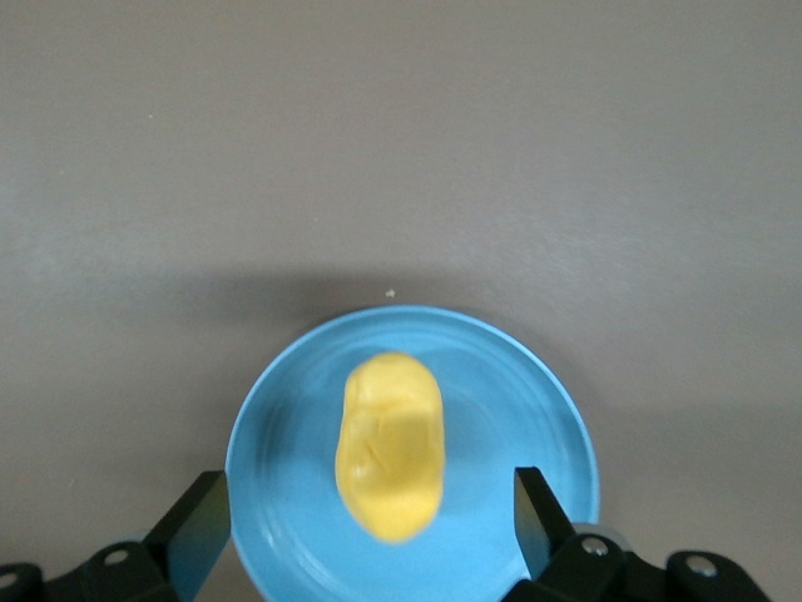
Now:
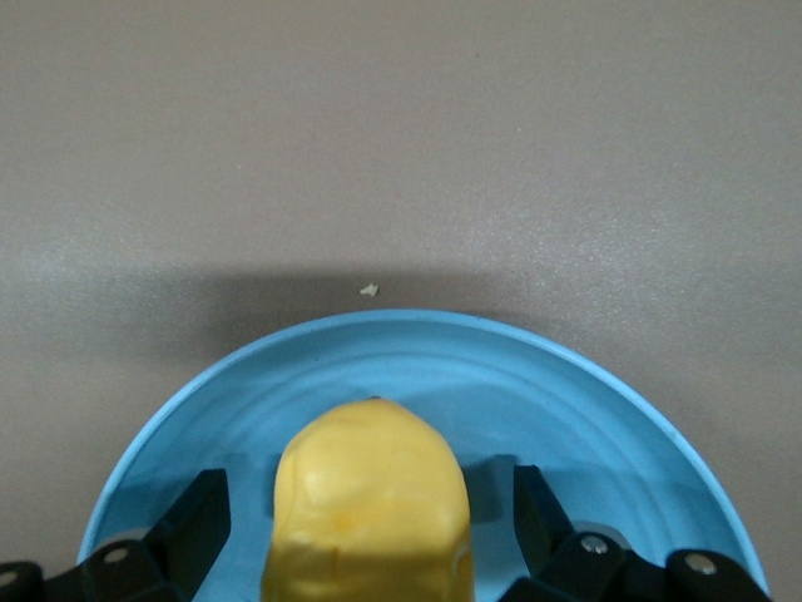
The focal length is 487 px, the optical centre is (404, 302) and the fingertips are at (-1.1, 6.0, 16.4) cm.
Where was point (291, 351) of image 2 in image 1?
[346, 328]
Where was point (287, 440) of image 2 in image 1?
[347, 373]
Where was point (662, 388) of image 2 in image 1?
[561, 359]
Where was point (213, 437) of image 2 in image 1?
[301, 374]
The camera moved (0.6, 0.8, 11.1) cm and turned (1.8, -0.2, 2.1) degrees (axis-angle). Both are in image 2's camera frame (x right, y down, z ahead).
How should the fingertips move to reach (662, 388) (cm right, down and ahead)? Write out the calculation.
Match in image 1: (561, 359)
Lens distortion: small
With the camera's turn undone = (561, 359) rotated by (-1.8, 0.2, -2.1) degrees = (566, 369)
Parallax in x = 566 - 662 = -96 px
Pixels from centre = 566 - 404 = 162 px
Depth = (focal length · move right - pixels from centre · move ahead) / parallax = (487 · 0.6 - 162 · 11.1) / (-96) = (292.2 - 1798.2) / (-96) = -1506 / (-96) = 15.7 cm
Right of the camera = (x - centre x) · depth / focal length = (662 - 404) · 15.7 / 487 = 8.3 cm
Down from the camera = (y - centre y) · depth / focal length = (388 - 302) · 15.7 / 487 = 2.8 cm
Offset = (right, down, depth) - fingertips = (8.3, 2.8, 15.7) - (-1.1, 6.0, 16.4) = (9.4, -3.2, -0.7) cm
Between the fingers? no
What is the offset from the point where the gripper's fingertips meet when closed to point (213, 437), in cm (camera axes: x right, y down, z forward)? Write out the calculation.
Match in image 1: (301, 374)
Lens distortion: small
With the camera's turn undone = (301, 374) rotated by (-1.8, 0.2, -2.1) degrees = (305, 393)
Parallax in x = 305 - 213 = 92 px
Pixels from centre = 305 - 404 = -99 px
Depth = (focal length · move right - pixels from centre · move ahead) / parallax = (487 · 0.6 - (-99) · 11.1) / 92 = (292.2 - (-1098.9)) / 92 = 1391.1 / 92 = 15.1 cm
Right of the camera = (x - centre x) · depth / focal length = (213 - 404) · 15.1 / 487 = -5.9 cm
Down from the camera = (y - centre y) · depth / focal length = (437 - 302) · 15.1 / 487 = 4.2 cm
Offset = (right, down, depth) - fingertips = (-5.9, 4.2, 15.1) - (-1.1, 6.0, 16.4) = (-4.8, -1.8, -1.3) cm
Between the fingers? no
